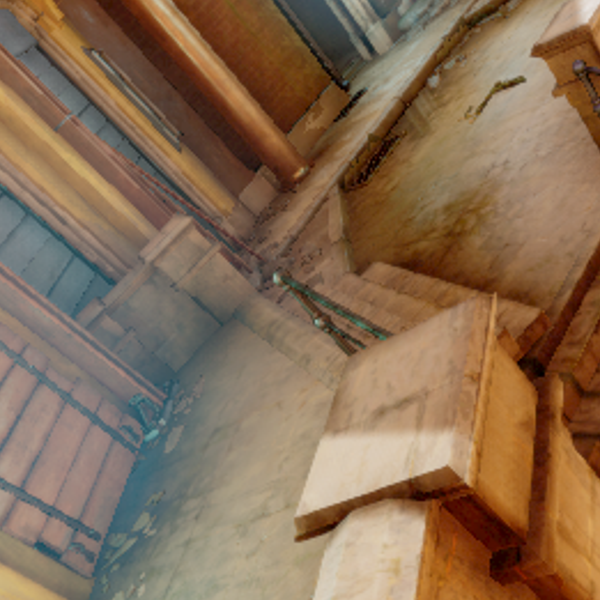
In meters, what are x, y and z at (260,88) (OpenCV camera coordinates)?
(-0.46, -3.19, 12.73)

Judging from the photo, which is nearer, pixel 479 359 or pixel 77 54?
pixel 479 359

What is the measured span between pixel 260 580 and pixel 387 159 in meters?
7.43

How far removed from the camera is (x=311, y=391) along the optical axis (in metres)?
5.42

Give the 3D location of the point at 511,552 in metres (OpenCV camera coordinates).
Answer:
(0.60, 0.71, 1.93)

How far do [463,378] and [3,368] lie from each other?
17.0 feet

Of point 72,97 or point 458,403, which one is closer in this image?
point 458,403

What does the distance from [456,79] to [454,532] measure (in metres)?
9.99

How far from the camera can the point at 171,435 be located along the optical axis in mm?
6689

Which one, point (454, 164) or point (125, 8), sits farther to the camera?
point (125, 8)

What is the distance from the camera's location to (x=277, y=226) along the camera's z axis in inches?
442

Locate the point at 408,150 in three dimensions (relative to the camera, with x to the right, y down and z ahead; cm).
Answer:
(151, -191, 1020)

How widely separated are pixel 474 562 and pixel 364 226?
24.8 ft

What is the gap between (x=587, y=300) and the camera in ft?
17.2

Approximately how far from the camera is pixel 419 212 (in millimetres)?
8375

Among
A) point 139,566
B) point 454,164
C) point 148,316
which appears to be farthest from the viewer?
point 454,164

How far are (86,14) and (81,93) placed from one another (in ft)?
4.04

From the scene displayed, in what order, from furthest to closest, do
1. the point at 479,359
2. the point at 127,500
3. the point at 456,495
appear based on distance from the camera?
the point at 127,500 > the point at 479,359 > the point at 456,495

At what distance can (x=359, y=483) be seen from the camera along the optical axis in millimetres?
1949

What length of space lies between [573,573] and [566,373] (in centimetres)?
296

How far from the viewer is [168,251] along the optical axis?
7.67 meters

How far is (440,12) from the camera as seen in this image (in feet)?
44.9

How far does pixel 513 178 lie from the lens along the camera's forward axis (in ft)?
24.0
